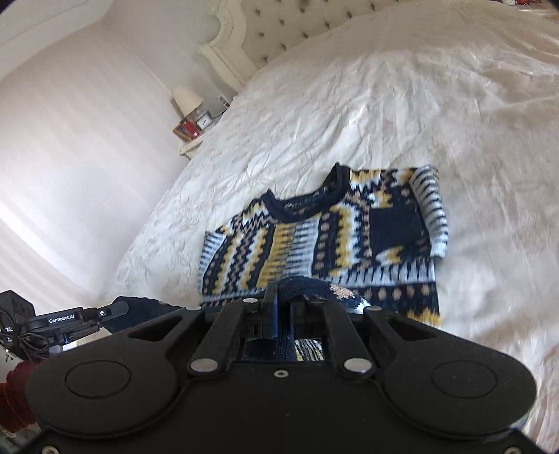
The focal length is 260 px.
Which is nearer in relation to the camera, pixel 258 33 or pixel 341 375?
pixel 341 375

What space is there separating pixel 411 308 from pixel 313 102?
0.688 meters

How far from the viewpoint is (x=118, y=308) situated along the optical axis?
274 mm

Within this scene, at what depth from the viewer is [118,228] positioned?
1.375m

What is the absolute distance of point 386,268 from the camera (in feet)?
0.902

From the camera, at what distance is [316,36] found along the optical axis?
110.4 cm

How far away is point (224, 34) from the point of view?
129.8 centimetres

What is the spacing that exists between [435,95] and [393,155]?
0.676 feet

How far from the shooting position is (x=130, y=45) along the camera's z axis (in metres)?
1.421

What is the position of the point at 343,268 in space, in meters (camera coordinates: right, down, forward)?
(0.073, 0.043, 0.308)

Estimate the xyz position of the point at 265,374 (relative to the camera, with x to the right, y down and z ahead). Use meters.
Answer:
(-0.004, 0.034, 0.055)

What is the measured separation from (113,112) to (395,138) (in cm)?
179.9

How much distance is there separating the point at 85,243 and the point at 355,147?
147.9cm

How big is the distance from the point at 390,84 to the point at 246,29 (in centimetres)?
123.6

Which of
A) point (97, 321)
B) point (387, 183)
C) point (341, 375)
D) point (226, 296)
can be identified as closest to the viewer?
point (341, 375)

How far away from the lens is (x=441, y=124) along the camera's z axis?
0.350 m

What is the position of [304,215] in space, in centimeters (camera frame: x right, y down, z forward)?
(3.5, -2.8, 42.7)

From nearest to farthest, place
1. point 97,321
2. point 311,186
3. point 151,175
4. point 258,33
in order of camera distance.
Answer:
point 97,321 < point 311,186 < point 258,33 < point 151,175

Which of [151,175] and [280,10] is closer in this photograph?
[280,10]

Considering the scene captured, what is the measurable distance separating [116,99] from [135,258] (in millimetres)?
1420

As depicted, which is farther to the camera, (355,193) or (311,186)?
(311,186)

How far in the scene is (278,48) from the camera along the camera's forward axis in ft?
4.326

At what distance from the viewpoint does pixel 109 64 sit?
1297mm
